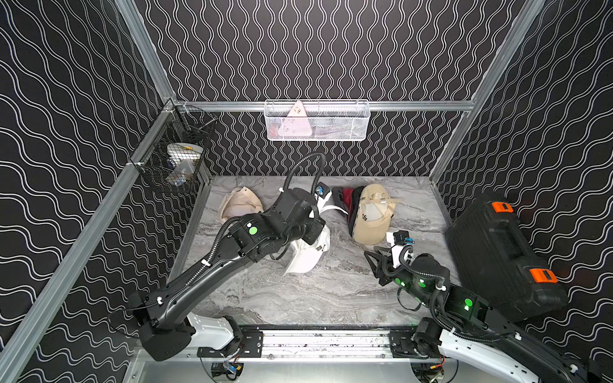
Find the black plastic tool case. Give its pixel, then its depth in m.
(489, 240), 0.756 m
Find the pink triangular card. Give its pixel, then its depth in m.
(293, 127), 0.894 m
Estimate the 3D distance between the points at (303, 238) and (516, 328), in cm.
47.4
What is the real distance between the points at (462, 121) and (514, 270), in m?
0.63
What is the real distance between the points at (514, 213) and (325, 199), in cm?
64.2
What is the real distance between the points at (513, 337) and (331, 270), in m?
0.55
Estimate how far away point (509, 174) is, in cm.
116.4
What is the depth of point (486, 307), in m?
0.50
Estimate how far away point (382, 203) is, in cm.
103.3
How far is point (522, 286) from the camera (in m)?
0.64
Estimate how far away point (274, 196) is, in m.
1.16
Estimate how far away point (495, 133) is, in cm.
85.0
